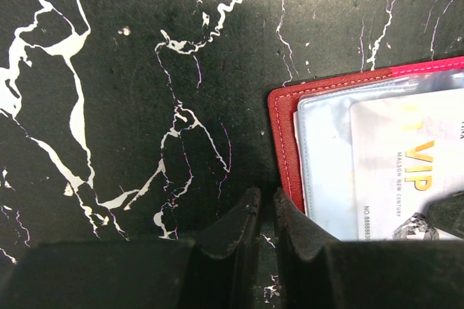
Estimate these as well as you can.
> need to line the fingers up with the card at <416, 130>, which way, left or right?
Right, judging by the image.
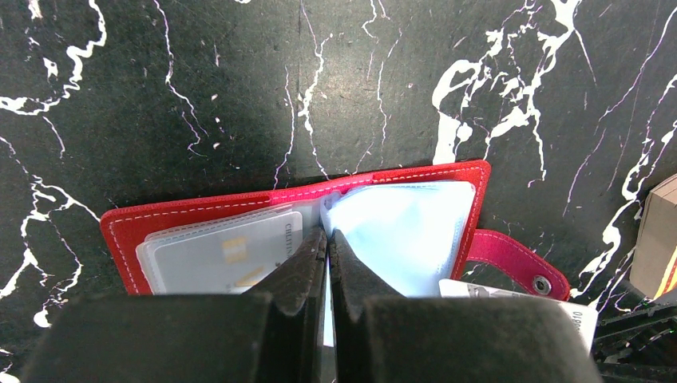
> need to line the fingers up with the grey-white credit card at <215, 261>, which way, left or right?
Left, judging by the image.
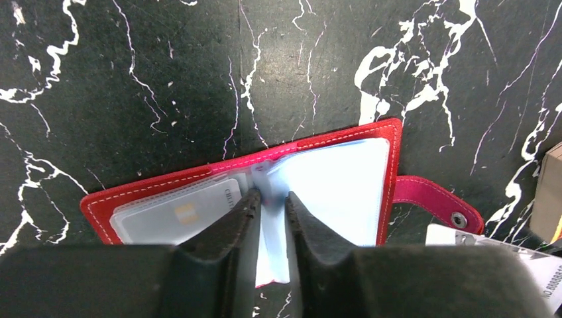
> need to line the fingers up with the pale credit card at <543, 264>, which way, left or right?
Right, judging by the image.
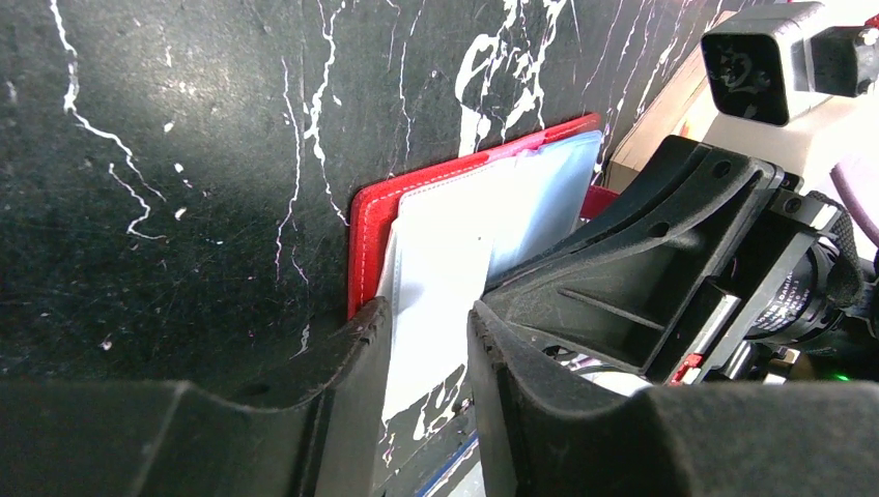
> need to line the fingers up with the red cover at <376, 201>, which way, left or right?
Left, judging by the image.
